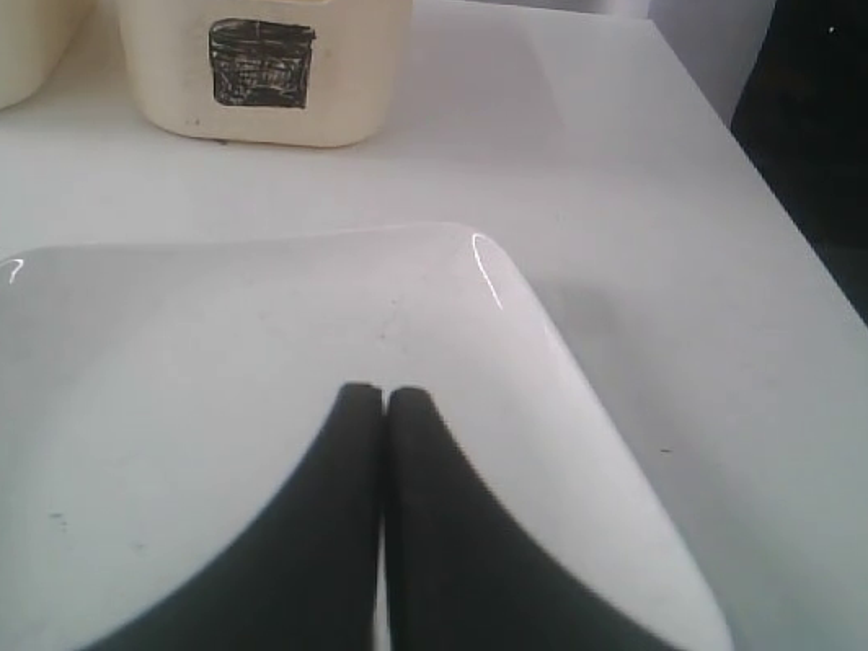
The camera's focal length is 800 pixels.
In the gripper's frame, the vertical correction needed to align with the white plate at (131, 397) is 4.3 inches down.
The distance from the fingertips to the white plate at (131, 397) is 9.4 inches.
